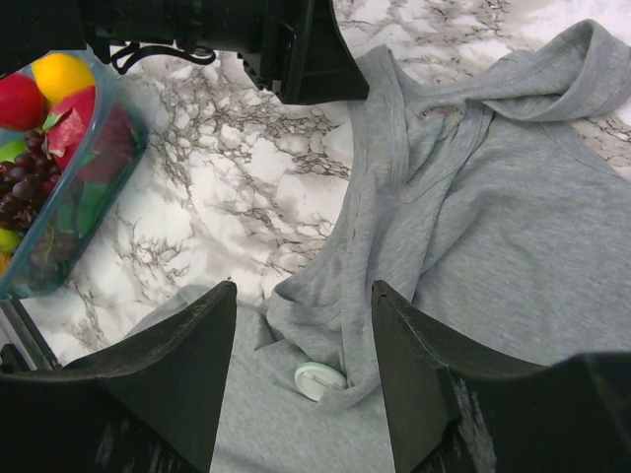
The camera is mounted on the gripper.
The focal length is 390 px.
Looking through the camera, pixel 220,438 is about 35.6 cm away.
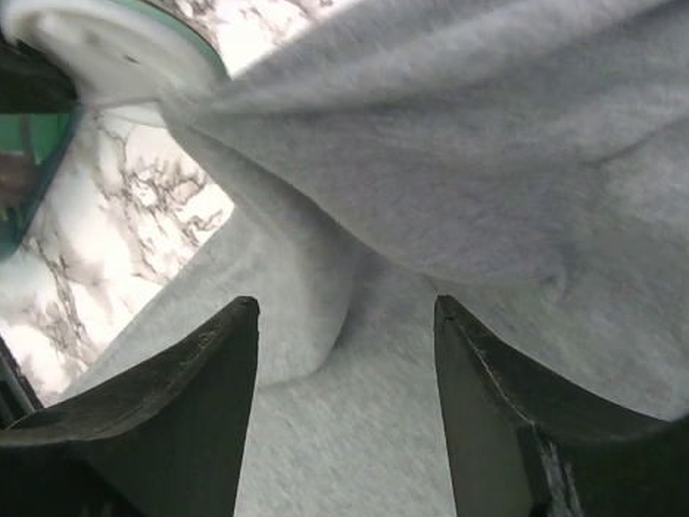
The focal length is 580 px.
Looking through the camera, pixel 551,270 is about 21.6 cm away.
